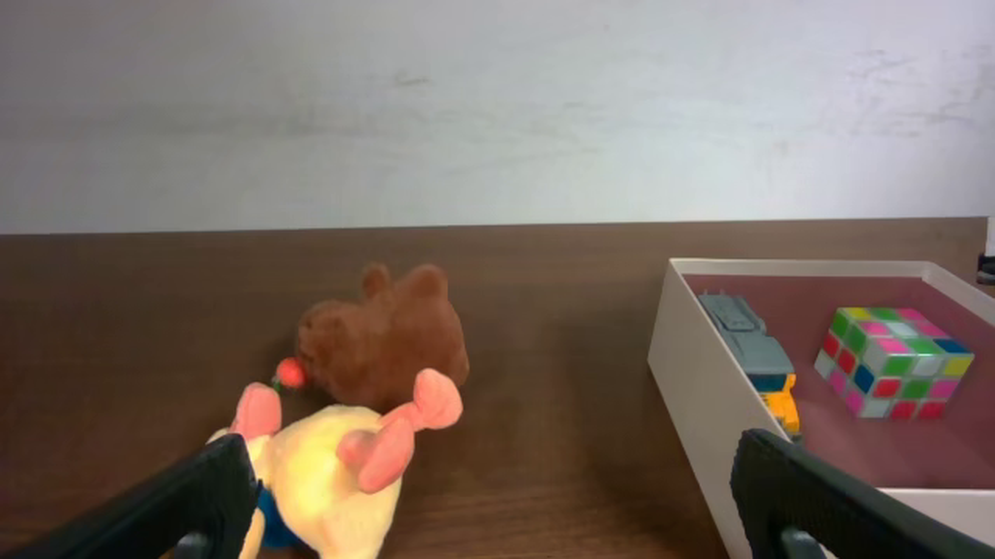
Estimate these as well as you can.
With a barrier placed midway between the multicoloured puzzle cube at (893,364) and the brown plush, which side of it in the image, right or left, would the arm reach to grab the multicoloured puzzle cube at (893,364)?
Answer:
Right.
Which side of the multicoloured puzzle cube at (893,364) do I put my fingers on to slide it farther from the gripper, right or left, in the camera view?
Answer:
Left.
